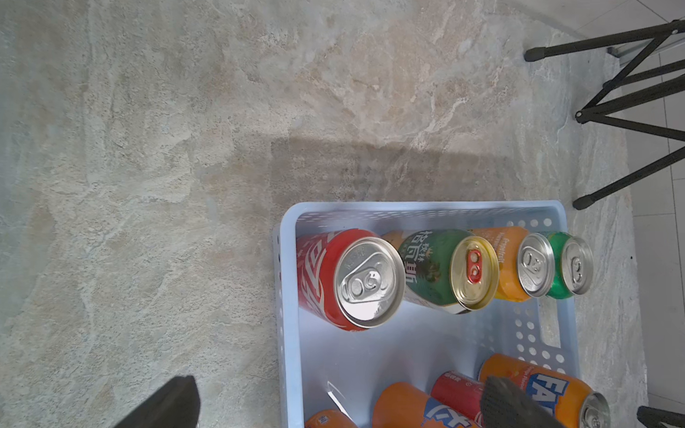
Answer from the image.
Query: I want to know how far pixel <489, 117> is from the camera. Tell me briefly.
Result: About 17.0in.
Query: Estimate the true distance between pixel <27, 338> and pixel <488, 372>. Tell me briefly.
Result: Approximately 16.6in.
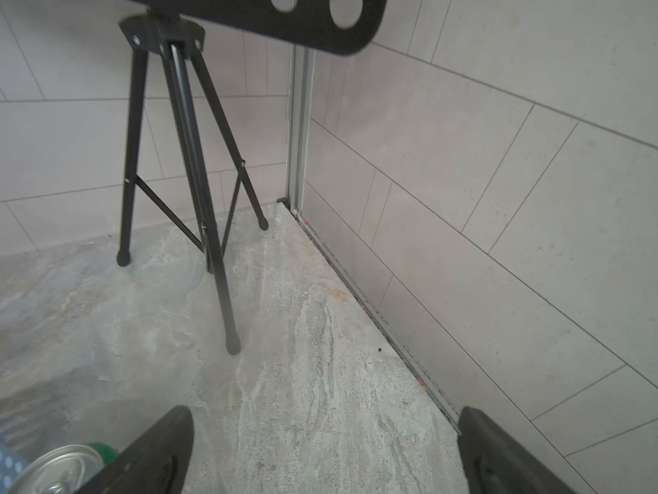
Query: I want to know how far pixel <524, 113> is from the camera. Tell me briefly.
Result: About 10.0in.
Query: Estimate the true distance between pixel <407, 230> and pixel <33, 178>. Tell me briefly.
Result: Approximately 21.4in.
